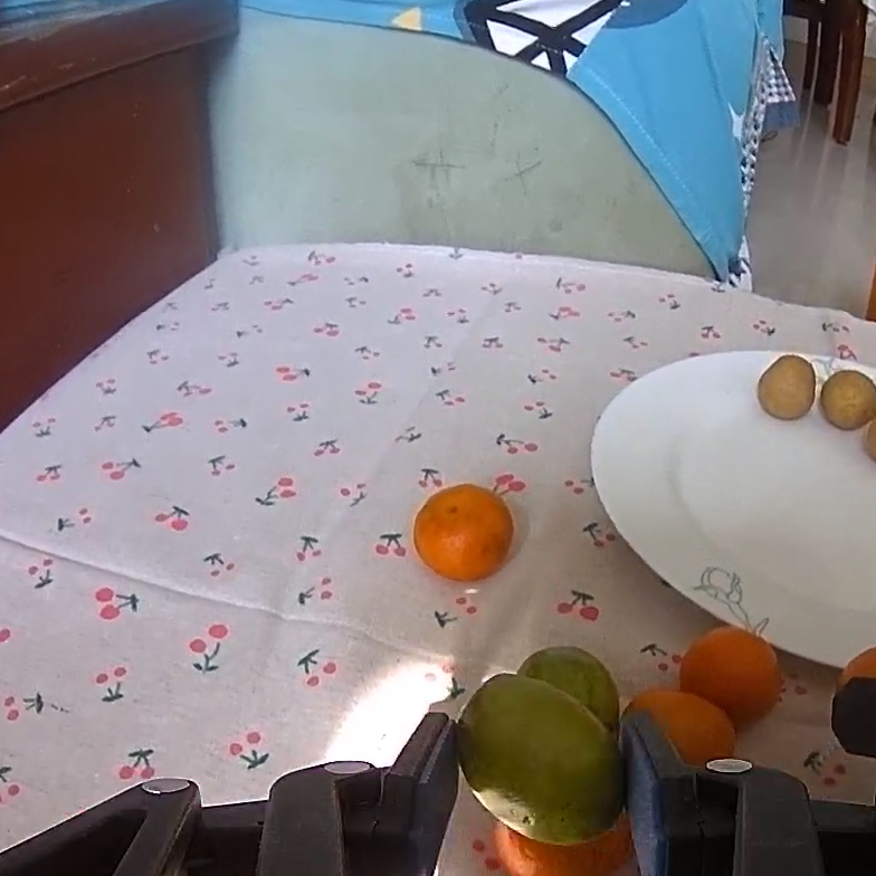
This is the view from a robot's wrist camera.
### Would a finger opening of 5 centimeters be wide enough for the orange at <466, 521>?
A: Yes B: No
A

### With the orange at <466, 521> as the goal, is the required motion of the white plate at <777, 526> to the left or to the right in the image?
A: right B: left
B

